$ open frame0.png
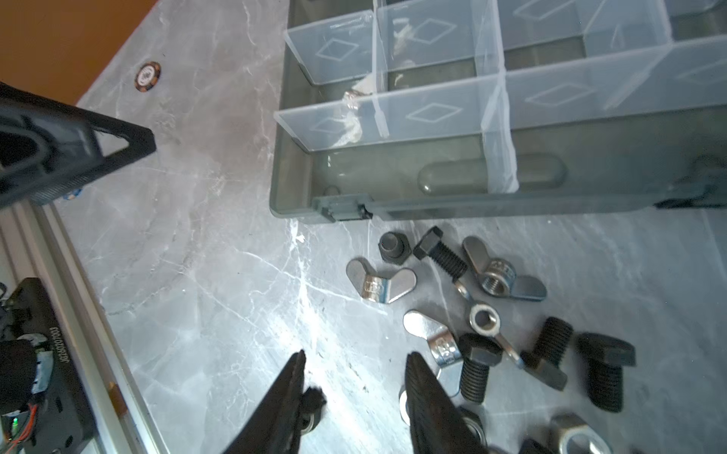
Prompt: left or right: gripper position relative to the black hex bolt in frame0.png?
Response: Left.

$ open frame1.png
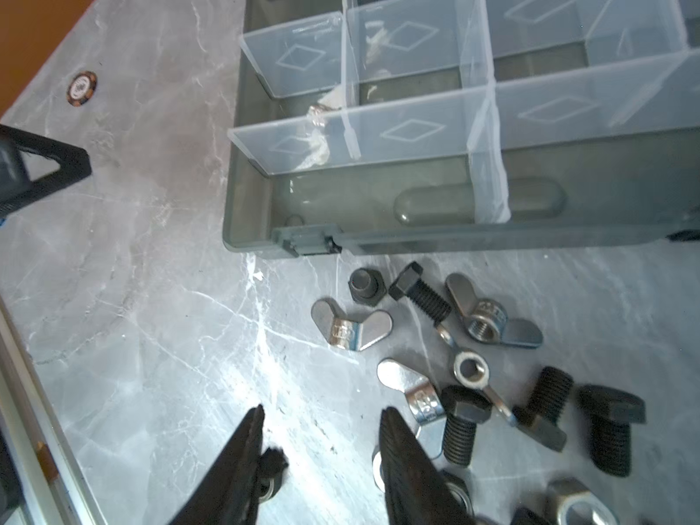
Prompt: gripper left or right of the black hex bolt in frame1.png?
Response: Left.

